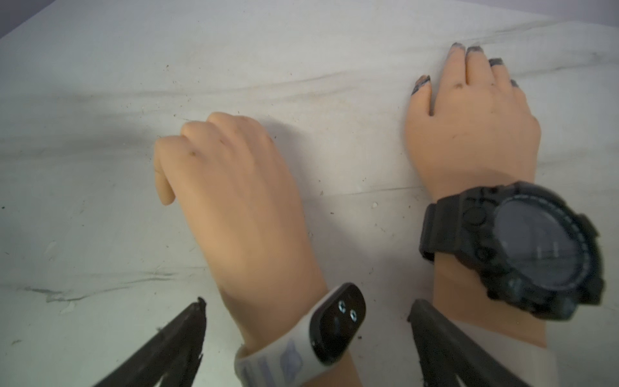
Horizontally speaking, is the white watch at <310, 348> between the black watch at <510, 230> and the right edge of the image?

no

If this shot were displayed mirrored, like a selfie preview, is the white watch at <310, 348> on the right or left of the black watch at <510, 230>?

right

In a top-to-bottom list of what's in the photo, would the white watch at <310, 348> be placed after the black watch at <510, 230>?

yes

